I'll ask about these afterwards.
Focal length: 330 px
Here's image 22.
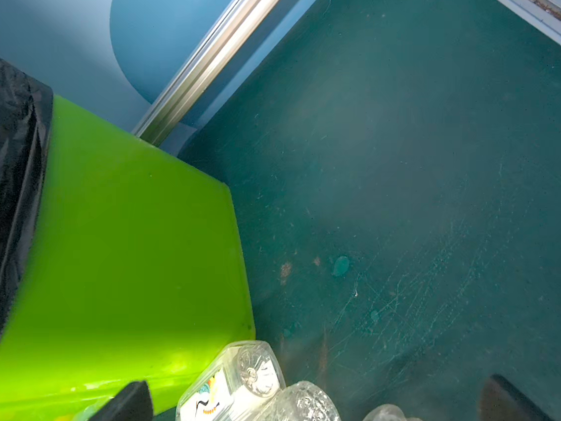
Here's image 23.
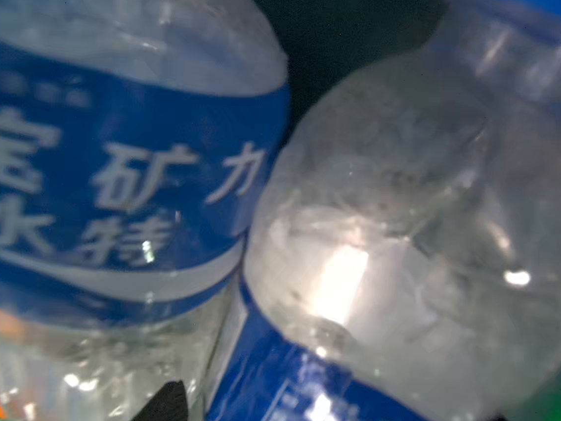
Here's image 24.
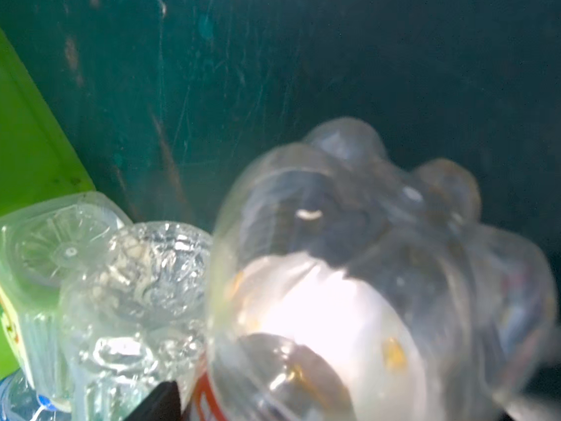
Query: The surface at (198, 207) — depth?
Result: ~154 mm
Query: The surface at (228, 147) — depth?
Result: ~132 mm
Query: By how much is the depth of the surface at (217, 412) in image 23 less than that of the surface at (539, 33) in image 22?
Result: 172 mm
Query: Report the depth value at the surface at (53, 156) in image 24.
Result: ~209 mm
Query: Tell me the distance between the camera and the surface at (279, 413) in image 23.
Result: ~64 mm
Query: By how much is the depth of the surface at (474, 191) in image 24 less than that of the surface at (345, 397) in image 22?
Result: 196 mm
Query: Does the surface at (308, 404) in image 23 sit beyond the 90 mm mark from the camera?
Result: no
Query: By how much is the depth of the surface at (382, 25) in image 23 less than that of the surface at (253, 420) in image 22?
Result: 207 mm
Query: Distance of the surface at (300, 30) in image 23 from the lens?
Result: ~78 mm
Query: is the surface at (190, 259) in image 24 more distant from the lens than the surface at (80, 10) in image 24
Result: no
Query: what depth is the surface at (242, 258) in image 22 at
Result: ~396 mm
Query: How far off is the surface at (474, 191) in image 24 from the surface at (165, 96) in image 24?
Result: ~125 mm
